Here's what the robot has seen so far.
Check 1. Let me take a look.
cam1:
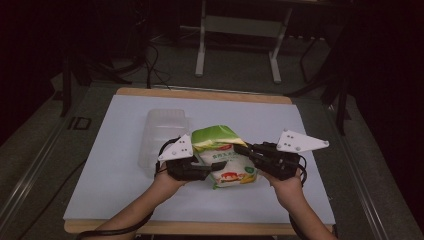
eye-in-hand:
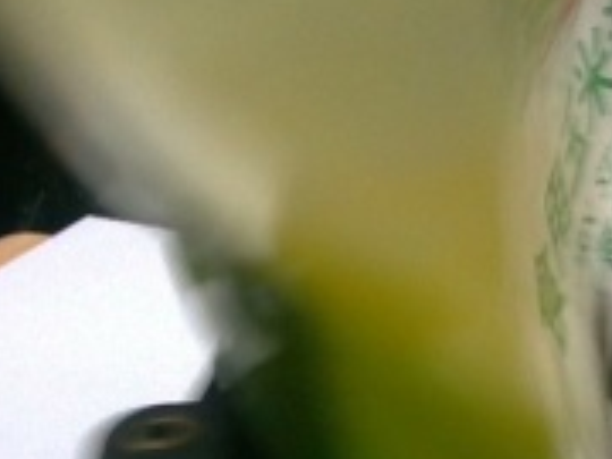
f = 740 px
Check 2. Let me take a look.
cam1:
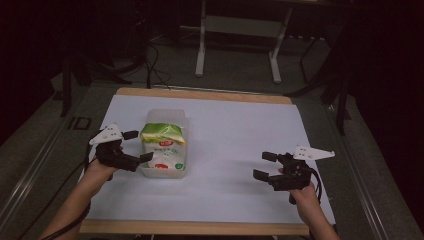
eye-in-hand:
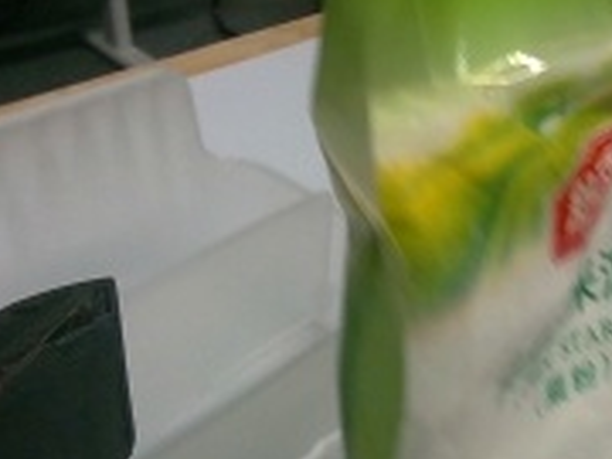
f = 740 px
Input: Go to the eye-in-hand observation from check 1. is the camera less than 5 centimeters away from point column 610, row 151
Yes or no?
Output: No.
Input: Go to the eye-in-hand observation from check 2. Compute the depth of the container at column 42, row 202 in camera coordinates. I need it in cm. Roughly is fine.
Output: Looking through the camera, the container at column 42, row 202 is about 27 centimeters away.
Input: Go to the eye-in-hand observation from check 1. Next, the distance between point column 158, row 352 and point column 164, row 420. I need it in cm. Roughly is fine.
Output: The distance separating point column 158, row 352 and point column 164, row 420 is roughly 40 centimeters.
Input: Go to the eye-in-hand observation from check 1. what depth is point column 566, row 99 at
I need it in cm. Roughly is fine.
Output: The camera sees point column 566, row 99 at a depth of 9 centimeters.
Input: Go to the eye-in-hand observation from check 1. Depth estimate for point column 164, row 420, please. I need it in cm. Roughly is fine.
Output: Point column 164, row 420 is at a depth of 8 centimeters.
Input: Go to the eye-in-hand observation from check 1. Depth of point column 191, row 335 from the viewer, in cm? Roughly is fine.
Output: The depth of point column 191, row 335 is 48 centimeters.
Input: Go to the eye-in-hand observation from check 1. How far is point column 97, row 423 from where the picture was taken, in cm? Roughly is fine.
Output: Point column 97, row 423 lies at roughly 40 centimeters from the camera.
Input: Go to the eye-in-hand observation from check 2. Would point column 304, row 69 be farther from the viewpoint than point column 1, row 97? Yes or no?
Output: No.
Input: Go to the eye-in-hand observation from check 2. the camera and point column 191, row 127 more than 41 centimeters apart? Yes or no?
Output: No.
